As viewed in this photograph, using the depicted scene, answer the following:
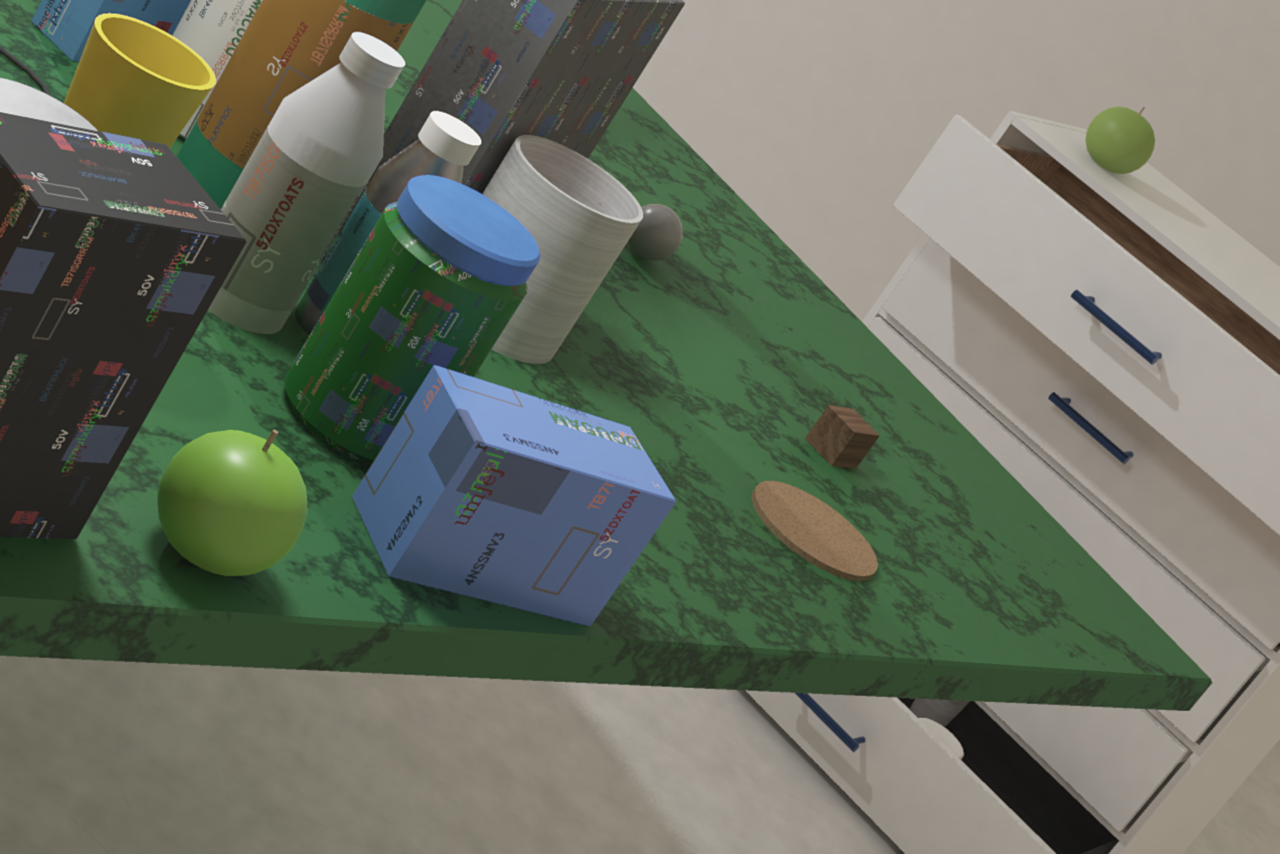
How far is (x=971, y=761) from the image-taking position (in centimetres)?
295.5

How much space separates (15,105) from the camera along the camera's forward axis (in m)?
0.98

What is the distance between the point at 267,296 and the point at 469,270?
0.463 feet

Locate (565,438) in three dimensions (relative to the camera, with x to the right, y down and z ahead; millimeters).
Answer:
(-35, 5, 1090)

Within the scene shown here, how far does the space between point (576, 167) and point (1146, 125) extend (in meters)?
1.50

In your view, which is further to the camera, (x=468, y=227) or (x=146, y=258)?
(x=468, y=227)

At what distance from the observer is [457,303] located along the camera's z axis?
1.10 metres

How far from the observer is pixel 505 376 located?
1.33 m

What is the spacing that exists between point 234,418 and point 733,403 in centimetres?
46.8

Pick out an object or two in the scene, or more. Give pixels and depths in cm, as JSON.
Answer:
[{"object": "mug", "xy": [560, 238], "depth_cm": 132.2}, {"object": "cube", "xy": [842, 437], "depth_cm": 150.0}]

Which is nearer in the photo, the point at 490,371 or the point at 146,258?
the point at 146,258

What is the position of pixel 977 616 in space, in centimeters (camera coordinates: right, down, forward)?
(20.8, 11.7, 142.8)

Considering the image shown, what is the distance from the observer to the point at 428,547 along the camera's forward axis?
1060mm

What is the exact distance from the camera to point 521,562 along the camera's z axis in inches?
42.84

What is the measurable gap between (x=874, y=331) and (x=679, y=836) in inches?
28.41

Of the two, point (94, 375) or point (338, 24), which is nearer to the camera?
point (94, 375)

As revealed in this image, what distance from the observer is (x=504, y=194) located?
1331 millimetres

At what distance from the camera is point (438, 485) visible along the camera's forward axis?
1.05m
